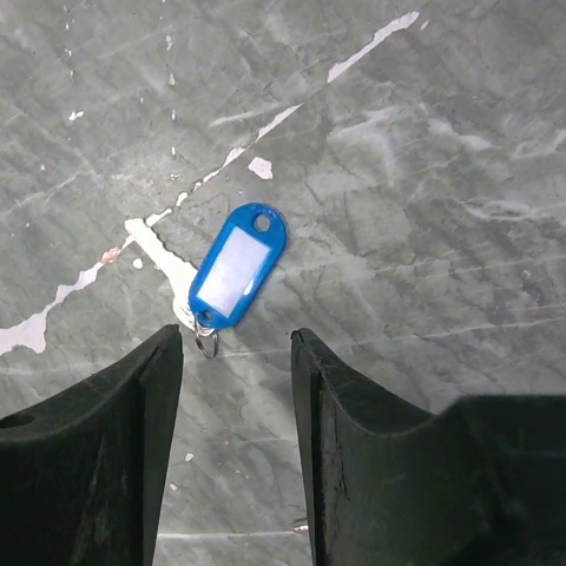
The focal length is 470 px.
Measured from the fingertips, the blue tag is 0.03 metres away.
